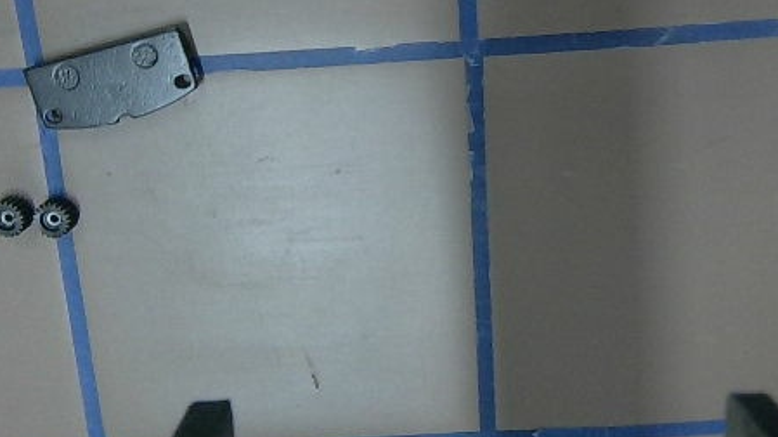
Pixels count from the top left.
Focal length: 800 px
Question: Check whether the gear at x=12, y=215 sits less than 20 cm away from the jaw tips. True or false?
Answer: False

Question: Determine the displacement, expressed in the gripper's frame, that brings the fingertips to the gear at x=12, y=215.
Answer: 24.1 cm left / 2.8 cm down / 29.2 cm forward

